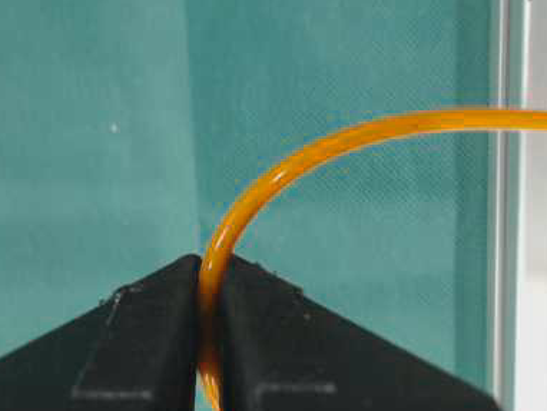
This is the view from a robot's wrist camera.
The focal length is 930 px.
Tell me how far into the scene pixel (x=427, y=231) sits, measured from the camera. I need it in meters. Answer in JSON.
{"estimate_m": 0.293}
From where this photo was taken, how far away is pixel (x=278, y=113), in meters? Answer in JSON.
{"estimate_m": 0.282}
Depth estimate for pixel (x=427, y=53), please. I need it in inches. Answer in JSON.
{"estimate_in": 11.0}
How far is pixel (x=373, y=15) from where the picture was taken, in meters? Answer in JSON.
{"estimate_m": 0.277}
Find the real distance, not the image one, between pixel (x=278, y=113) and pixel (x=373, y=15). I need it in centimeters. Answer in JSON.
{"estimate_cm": 4.0}
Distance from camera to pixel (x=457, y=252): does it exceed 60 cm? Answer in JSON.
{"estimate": false}
